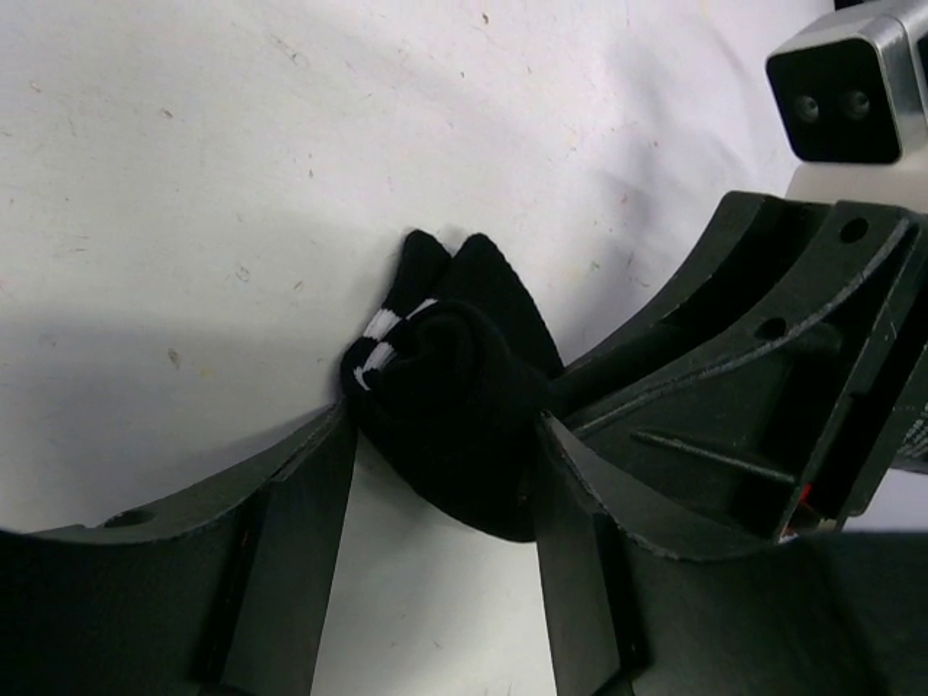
The lateral offset of the socks located at (467,354) from the gripper fingertips is 0.3 inches right.
The remaining forward travel before the fingers are even with the socks located at (467,354) is 0.5 inches.
